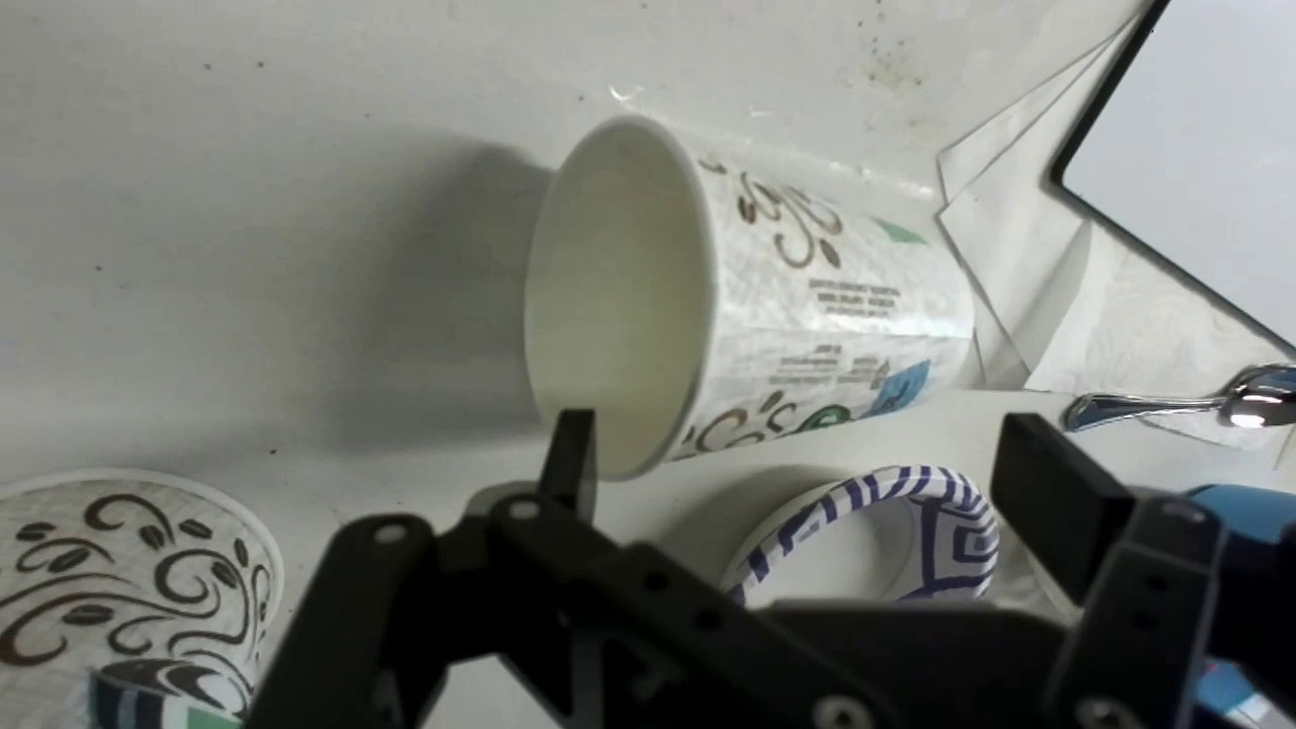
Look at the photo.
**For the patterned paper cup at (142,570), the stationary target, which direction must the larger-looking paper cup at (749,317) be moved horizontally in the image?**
left

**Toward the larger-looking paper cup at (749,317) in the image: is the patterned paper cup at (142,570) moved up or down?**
up

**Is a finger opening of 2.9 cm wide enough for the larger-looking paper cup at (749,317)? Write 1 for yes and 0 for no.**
0

